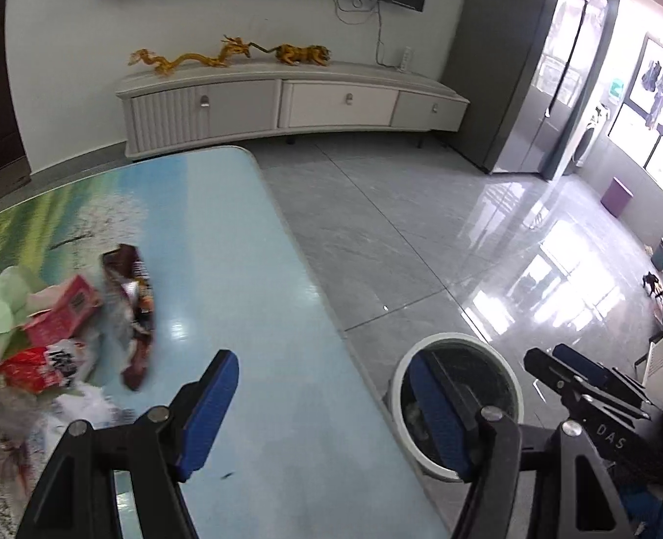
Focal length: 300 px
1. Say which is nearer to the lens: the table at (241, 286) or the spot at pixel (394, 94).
the table at (241, 286)
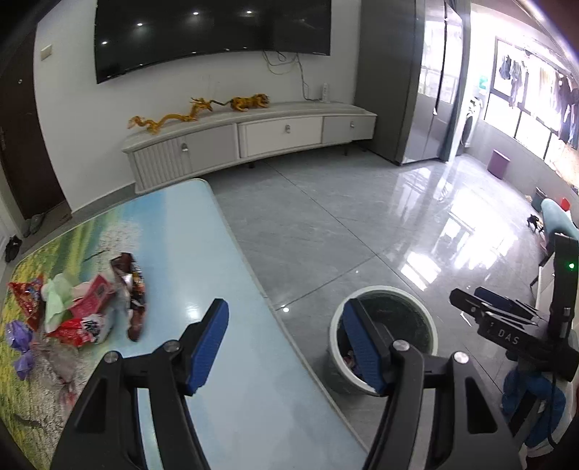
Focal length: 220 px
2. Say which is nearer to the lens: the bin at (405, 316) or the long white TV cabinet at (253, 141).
the bin
